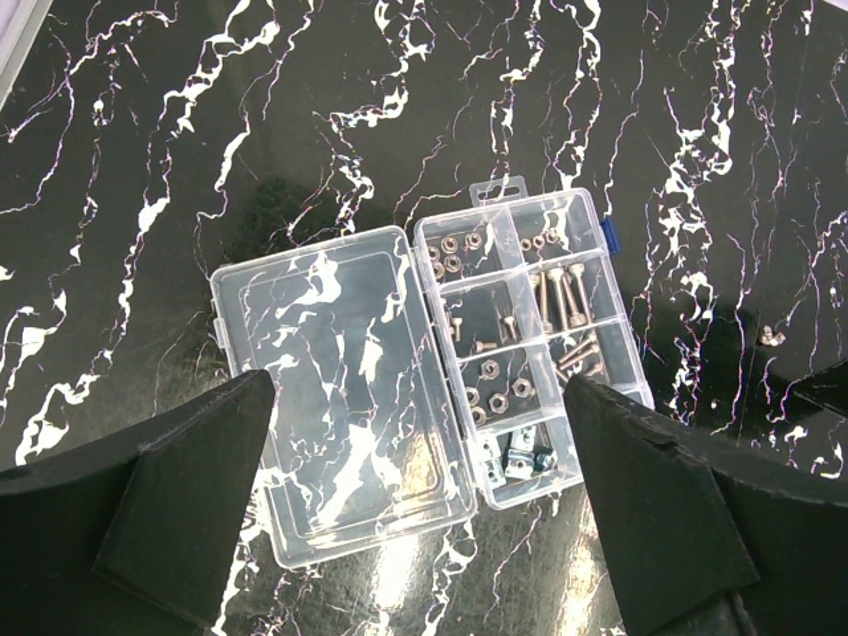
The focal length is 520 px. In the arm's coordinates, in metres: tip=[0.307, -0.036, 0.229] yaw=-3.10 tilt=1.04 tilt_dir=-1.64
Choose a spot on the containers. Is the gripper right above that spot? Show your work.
Containers: pixel (618, 314)
Spot straight below the gripper: (360, 399)
Gap right in the image ~ 0.177 m
Gap up in the image ~ 0.062 m
Image right, in the arm's axes = (cos(yaw), sin(yaw)) = (cos(-3.10), sin(-3.10)) = (-0.999, -0.042)
Image up, in the arm's axes = (-sin(yaw), cos(yaw)) = (0.042, -0.999)
Move = gap right * image right + gap up * image up = 0.177 * (-0.999, -0.042) + 0.062 * (0.042, -0.999) = (-0.174, -0.069) m
New position = tip + move = (0.307, -0.036) + (-0.174, -0.069) = (0.133, -0.105) m
Distance to move = sqrt((-0.174)**2 + (-0.069)**2) = 0.187 m
Lined up (within 0.02 m)? 0.187 >= 0.02, so no
